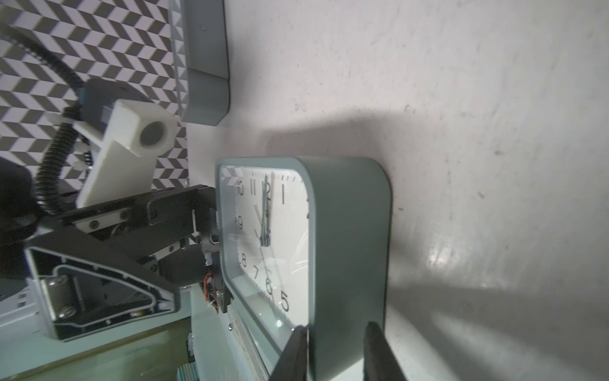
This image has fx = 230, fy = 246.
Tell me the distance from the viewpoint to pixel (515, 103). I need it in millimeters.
65 mm

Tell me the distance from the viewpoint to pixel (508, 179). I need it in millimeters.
66 mm

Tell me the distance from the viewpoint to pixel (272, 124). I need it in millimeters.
191 mm

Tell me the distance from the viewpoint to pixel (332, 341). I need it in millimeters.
92 mm

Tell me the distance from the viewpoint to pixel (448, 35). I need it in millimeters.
79 mm

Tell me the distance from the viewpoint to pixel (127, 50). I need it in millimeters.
547 mm

